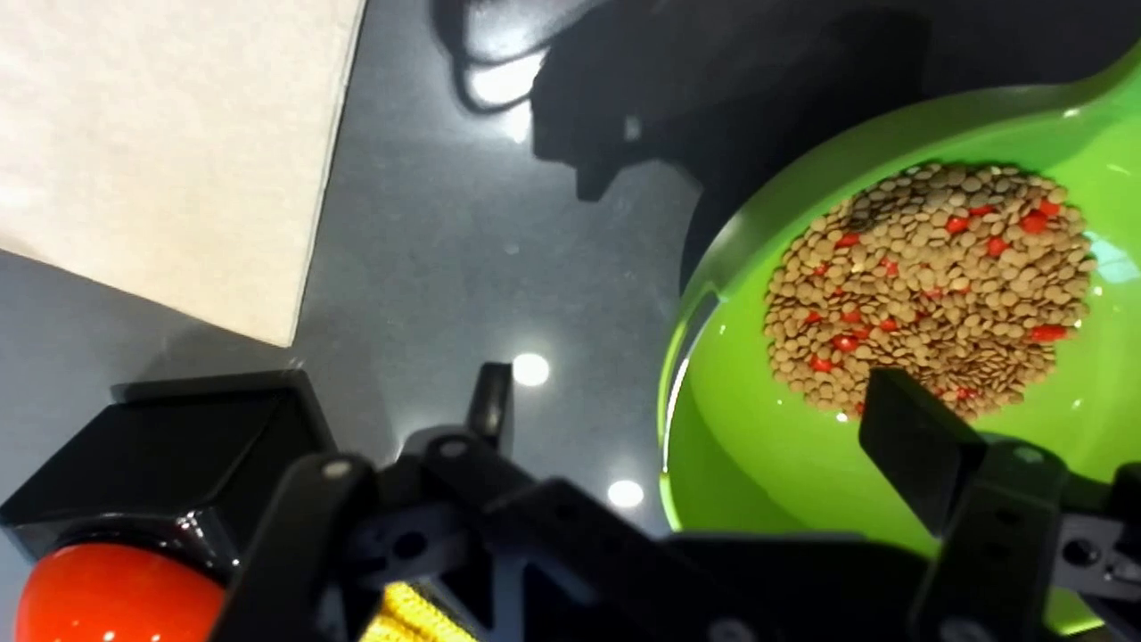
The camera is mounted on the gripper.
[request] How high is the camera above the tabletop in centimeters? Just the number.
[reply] 23.6
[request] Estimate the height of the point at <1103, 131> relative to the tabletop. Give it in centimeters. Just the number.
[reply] 3.8
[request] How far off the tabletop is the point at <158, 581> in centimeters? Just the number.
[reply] 9.3
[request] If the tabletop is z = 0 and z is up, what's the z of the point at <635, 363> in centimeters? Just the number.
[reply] 0.0
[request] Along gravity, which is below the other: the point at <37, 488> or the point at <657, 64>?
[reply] point at <657, 64>
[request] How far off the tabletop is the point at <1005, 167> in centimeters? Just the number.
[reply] 1.7
